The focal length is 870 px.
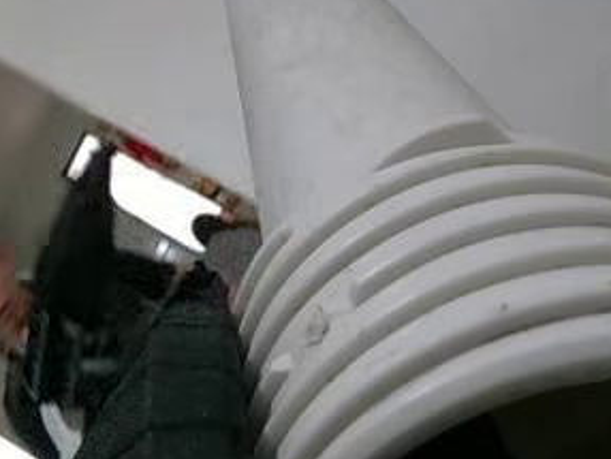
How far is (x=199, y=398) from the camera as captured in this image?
2.69 inches

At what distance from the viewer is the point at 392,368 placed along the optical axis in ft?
0.206

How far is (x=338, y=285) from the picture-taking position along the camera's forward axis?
2.92 inches

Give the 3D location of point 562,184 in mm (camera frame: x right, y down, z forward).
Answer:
(21, -4, 76)

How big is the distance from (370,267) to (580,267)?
1.5 cm

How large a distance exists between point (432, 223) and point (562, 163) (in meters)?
0.016

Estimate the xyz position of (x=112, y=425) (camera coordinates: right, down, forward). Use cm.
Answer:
(-1.6, 1.6, 6.9)

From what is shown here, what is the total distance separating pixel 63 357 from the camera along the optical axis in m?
0.250

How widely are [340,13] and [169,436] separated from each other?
8.4 centimetres

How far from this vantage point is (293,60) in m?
0.123

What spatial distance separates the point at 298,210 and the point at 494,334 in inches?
1.31

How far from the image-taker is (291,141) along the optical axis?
106mm

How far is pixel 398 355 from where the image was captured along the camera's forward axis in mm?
63

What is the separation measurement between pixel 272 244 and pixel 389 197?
1.4cm

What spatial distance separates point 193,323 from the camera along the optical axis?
7.9cm

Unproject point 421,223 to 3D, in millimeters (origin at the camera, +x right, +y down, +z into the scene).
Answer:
(9, -1, 74)

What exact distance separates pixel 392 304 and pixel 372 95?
0.149 ft

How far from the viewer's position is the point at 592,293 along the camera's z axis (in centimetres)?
6.4
